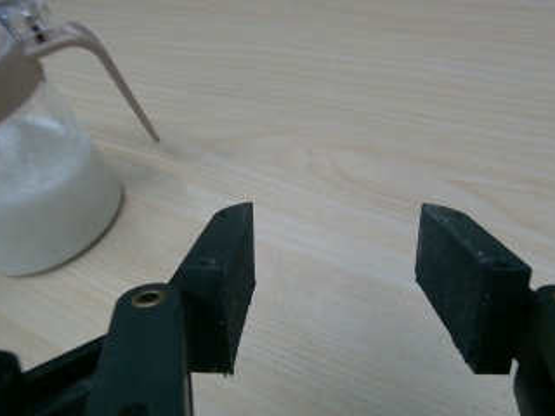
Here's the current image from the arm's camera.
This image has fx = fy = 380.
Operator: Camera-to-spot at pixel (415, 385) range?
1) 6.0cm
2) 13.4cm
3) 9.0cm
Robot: 2)
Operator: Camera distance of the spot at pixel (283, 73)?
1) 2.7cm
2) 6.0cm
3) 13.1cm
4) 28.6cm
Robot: 4)
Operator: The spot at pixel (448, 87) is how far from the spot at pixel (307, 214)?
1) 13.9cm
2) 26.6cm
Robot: 1)
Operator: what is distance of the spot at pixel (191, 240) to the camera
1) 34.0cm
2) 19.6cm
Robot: 2)
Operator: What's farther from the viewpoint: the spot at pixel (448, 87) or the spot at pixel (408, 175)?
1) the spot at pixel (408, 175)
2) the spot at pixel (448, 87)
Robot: 2)
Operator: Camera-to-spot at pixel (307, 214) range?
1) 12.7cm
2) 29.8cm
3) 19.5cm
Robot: 3)
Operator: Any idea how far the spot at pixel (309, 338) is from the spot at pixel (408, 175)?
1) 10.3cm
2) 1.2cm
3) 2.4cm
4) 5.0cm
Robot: 1)
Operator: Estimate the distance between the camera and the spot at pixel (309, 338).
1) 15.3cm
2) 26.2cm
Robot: 1)
